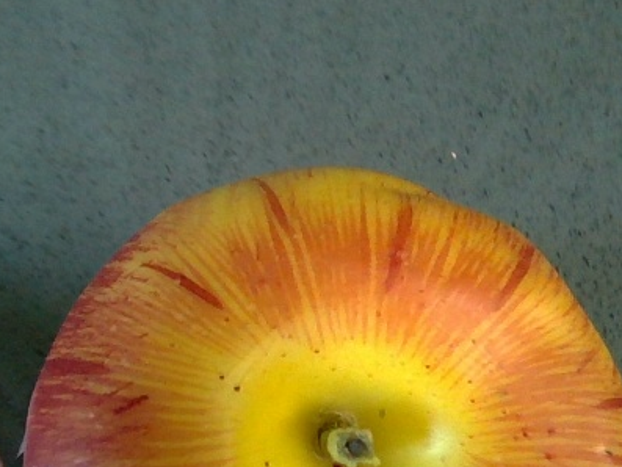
Is point 44,85 nearer the camera than point 282,234 is?
(A) Yes
(B) No
Answer: (B) No
I want to know how far point 517,165 is from the camera.
(A) 29.4 cm
(B) 44.2 cm
Answer: (A) 29.4 cm
Now determine: point 364,307 or point 408,80, which is farther from the camera?
(A) point 408,80
(B) point 364,307
Answer: (A) point 408,80
Depth estimate for the apple near 339,419, please.
(A) 3.4 cm
(B) 6.3 cm
Answer: (B) 6.3 cm
Find the depth of point 43,99.
(A) 27.0 cm
(B) 54.1 cm
(C) 13.4 cm
Answer: (A) 27.0 cm
